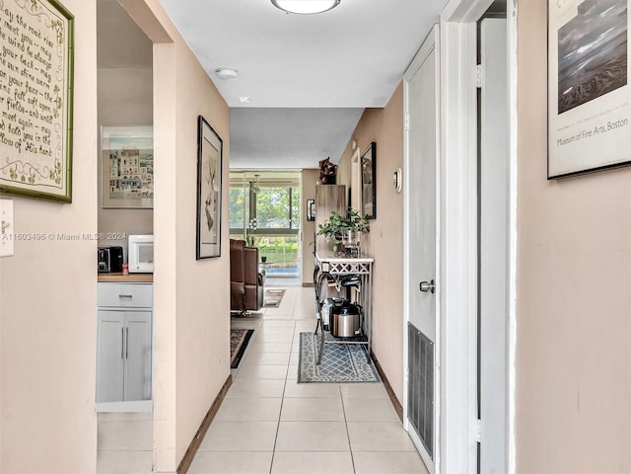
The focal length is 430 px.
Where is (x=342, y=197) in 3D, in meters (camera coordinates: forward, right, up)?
(6.33, 0.40, 0.57)

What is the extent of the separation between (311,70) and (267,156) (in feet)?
15.1

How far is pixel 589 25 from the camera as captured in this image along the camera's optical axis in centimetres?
94

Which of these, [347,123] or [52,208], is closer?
[52,208]

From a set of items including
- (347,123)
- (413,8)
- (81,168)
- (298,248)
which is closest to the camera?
(81,168)

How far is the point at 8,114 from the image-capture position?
0.89 meters

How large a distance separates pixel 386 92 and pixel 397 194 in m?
0.73

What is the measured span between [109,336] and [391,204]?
6.64 feet

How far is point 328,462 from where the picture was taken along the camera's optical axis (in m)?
2.26

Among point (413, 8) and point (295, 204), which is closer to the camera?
point (413, 8)

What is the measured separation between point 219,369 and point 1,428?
223 cm

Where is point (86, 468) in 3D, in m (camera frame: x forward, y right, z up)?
(1.22, -0.65, -0.65)

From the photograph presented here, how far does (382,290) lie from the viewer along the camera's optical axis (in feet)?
11.6

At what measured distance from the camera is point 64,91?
1087 millimetres

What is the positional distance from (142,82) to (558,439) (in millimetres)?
2898

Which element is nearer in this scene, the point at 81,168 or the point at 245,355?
the point at 81,168

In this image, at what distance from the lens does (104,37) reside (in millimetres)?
2375

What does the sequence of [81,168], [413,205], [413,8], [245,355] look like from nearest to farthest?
[81,168]
[413,8]
[413,205]
[245,355]

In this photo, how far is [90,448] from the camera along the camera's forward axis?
1.24m

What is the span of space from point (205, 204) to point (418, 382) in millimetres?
1588

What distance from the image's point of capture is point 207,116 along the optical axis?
2.69m

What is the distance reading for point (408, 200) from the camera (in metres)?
2.63

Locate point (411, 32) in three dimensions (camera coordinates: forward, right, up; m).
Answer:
(2.12, 0.47, 1.00)
